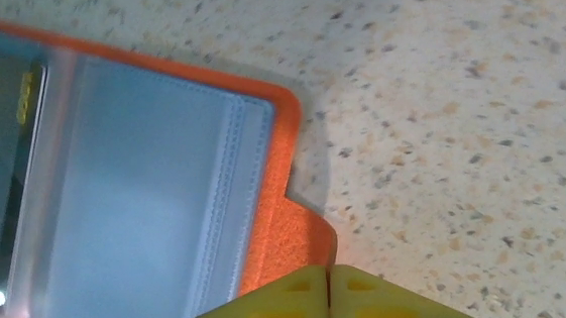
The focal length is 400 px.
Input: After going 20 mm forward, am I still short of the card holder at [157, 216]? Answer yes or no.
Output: yes
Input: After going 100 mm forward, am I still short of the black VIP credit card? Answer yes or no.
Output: no
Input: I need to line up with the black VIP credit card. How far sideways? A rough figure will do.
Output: 103 mm left
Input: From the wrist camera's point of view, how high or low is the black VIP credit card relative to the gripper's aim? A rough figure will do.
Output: 33 mm up
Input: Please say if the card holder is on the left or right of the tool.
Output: left
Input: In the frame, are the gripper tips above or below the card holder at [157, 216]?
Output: below
